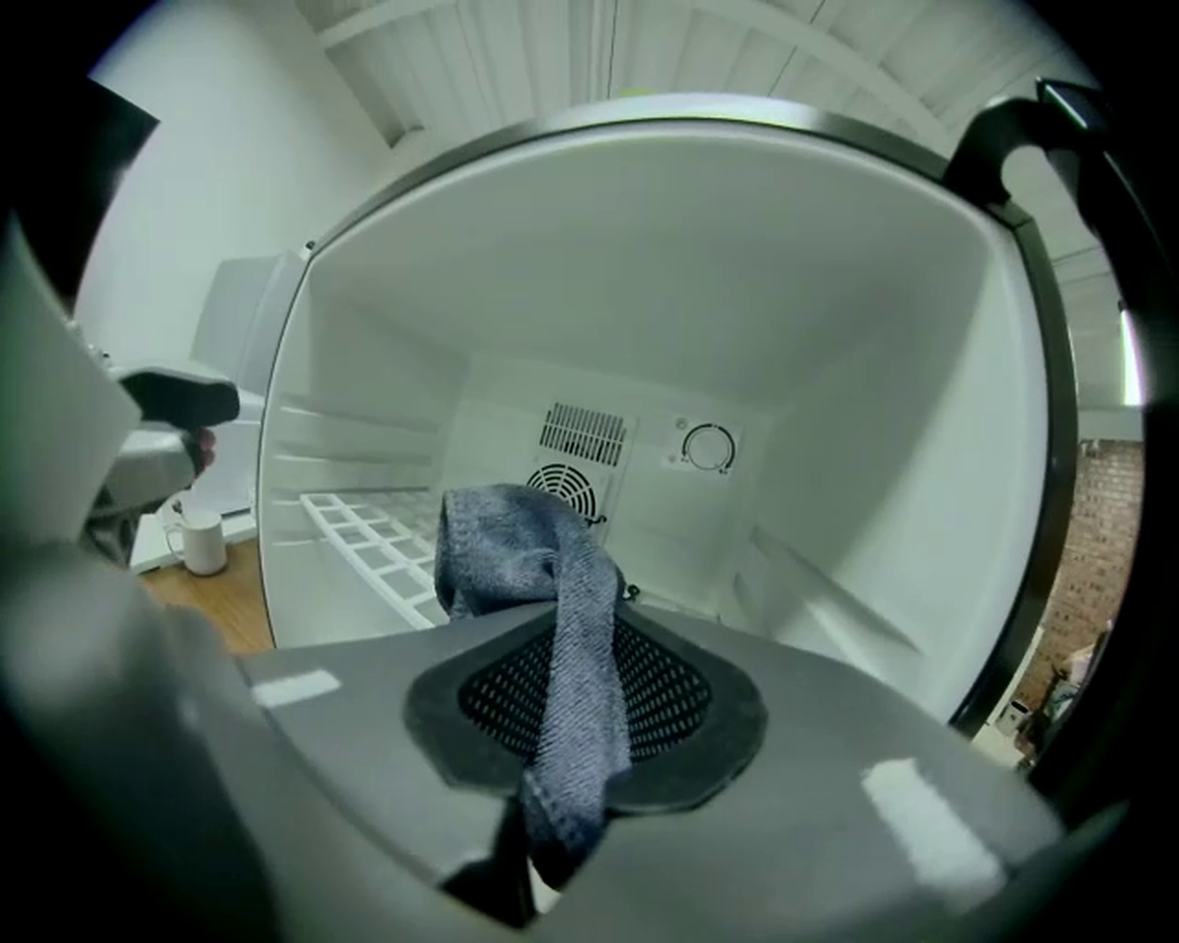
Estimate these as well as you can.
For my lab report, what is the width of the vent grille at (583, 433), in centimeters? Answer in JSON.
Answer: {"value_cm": 4.8}
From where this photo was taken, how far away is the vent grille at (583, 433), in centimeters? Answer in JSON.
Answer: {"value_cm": 27.6}
